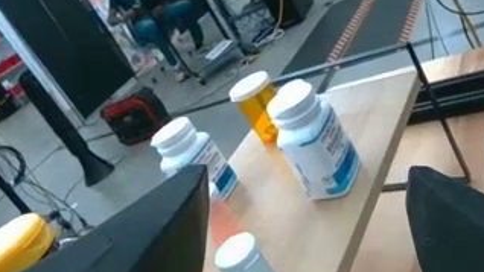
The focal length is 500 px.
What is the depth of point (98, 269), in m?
0.062
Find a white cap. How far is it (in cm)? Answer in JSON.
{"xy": [248, 87], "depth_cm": 49.7}
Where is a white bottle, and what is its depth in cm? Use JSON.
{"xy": [315, 146], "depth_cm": 35.8}
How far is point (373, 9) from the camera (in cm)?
365.7
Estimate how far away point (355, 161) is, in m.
0.389
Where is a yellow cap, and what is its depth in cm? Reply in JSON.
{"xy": [19, 245], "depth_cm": 25.1}
